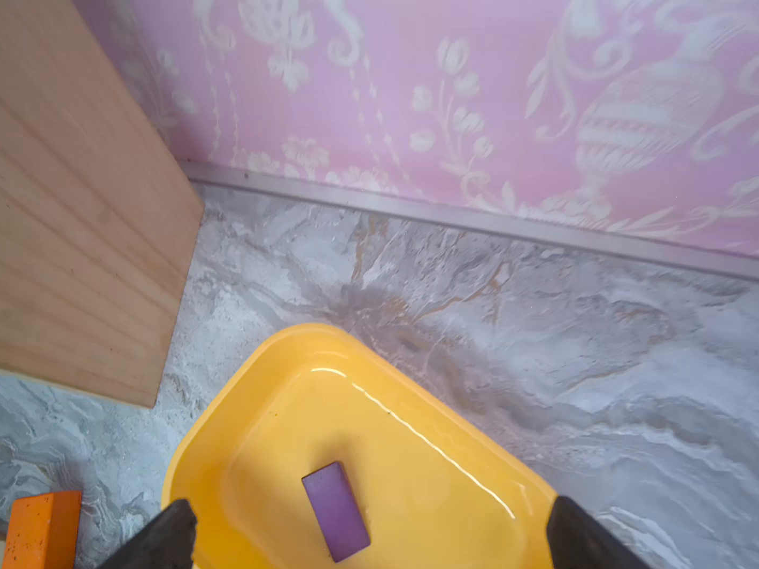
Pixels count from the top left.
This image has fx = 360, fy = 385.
**Question:** does the purple bar seen at (x=327, y=486) fall within 30 cm of gripper tips
1: Yes
2: No
**Answer:** 1

